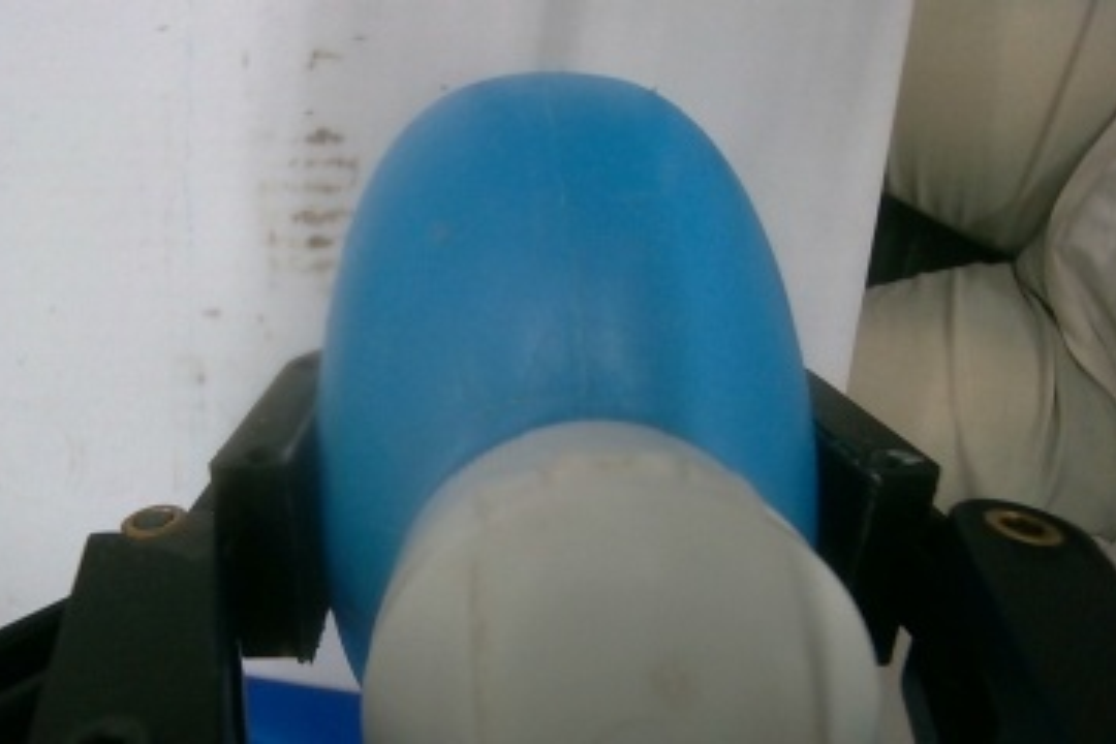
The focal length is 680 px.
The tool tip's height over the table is 18.9 centimeters.
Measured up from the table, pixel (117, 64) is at 0.0 centimeters.
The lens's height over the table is 30.0 centimeters.
